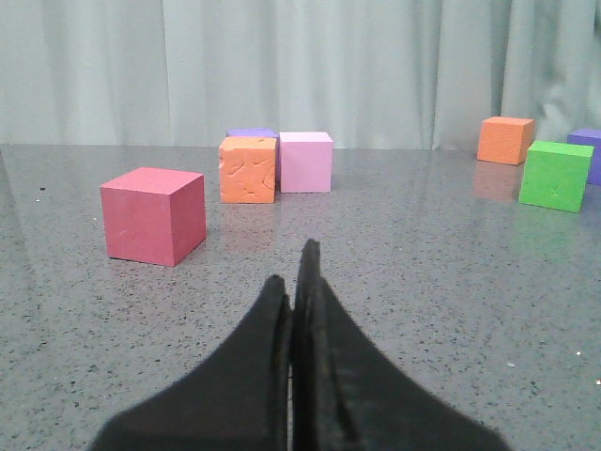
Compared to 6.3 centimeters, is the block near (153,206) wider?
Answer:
Yes
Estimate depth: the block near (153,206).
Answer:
35.2 centimeters
